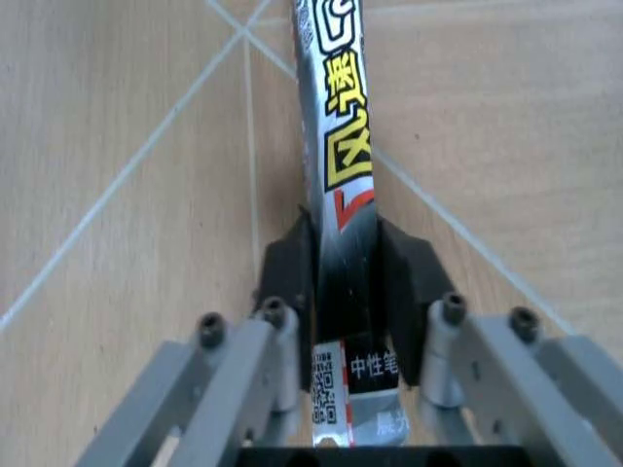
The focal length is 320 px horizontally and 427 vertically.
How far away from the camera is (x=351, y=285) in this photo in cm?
11.3
